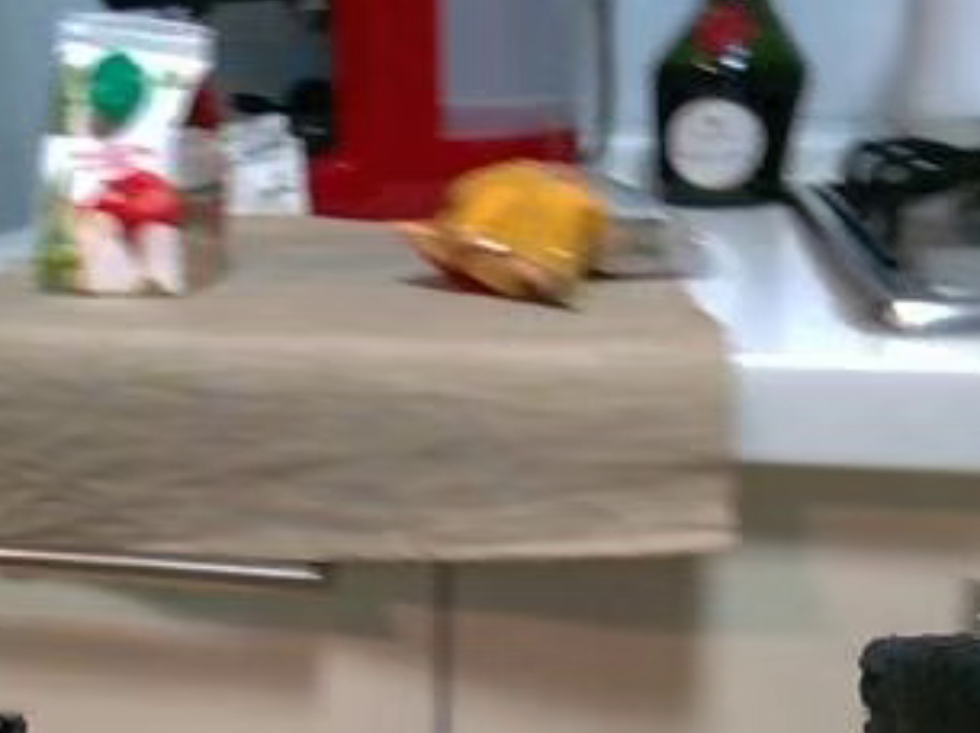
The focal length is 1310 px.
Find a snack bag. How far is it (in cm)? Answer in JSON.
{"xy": [133, 152], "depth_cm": 55.6}
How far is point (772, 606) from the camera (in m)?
0.478
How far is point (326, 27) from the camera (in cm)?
85.6
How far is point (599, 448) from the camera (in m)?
0.443
